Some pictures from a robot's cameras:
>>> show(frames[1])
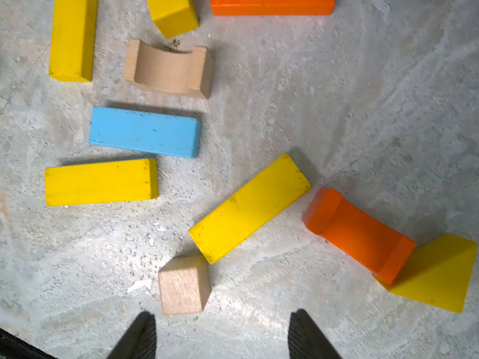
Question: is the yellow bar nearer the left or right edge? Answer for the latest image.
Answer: Left

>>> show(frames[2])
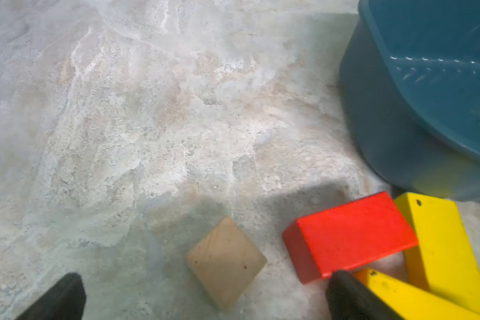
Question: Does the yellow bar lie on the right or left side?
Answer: Right

